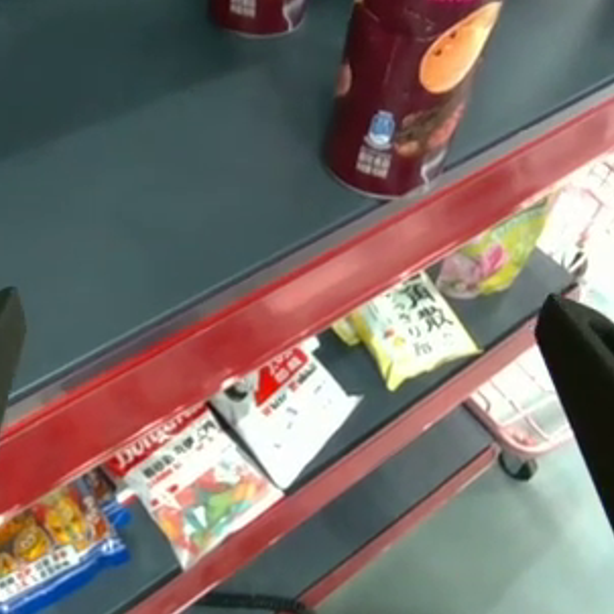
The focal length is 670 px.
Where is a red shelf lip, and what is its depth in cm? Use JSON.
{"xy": [62, 434], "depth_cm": 28.1}
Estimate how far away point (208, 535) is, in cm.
66.0
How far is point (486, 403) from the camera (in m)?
1.227
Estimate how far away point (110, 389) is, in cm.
28.7
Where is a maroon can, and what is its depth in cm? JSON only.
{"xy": [409, 62], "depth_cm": 30.2}
